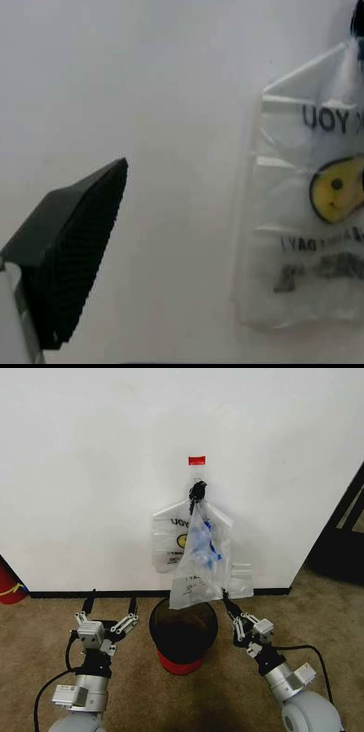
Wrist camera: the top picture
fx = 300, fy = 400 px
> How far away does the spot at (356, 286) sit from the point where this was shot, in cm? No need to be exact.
48 cm.
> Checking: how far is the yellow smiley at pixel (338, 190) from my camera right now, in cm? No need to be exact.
43 cm.
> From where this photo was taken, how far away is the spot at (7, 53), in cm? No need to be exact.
44 cm.
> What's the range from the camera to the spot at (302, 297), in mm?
471 mm.
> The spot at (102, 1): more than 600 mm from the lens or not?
No.
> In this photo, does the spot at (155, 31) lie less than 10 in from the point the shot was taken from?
No.
